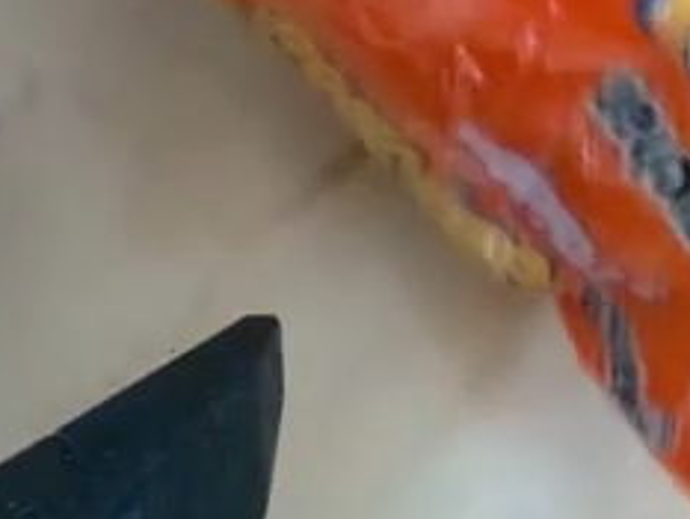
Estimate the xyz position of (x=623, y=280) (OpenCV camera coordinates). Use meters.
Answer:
(0.037, 0.003, 0.127)

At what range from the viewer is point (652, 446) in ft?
0.454

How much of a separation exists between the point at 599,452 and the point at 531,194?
2.99 inches

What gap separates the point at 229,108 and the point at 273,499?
2.22 inches

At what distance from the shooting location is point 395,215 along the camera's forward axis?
0.472ft

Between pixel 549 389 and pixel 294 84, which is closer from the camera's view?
pixel 294 84

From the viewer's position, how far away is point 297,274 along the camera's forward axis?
0.451ft

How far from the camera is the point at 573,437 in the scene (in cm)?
17.1

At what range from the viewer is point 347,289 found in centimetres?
14.2

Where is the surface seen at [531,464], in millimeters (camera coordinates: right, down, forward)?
(33, 35, 167)

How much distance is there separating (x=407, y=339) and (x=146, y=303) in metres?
0.042

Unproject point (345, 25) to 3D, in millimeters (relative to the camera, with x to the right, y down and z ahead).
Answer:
(0, -26, 106)

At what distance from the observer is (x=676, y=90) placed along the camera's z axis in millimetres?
114

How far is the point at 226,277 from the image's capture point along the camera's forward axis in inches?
5.19

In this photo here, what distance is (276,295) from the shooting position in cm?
13.6

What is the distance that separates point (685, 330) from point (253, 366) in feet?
0.215

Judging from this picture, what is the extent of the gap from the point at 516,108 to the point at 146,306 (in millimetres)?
54

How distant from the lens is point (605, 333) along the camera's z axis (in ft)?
0.443
